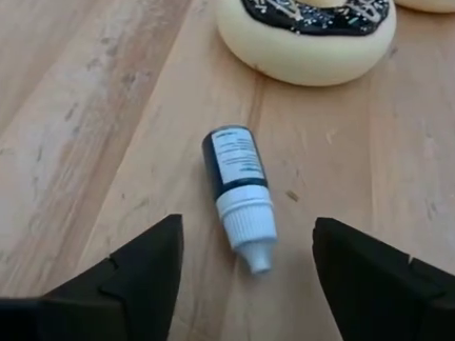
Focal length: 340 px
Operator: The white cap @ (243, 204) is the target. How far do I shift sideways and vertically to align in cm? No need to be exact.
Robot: left 0 centimeters, up 1 centimeter
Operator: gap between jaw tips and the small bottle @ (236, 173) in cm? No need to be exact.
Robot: 2 centimeters
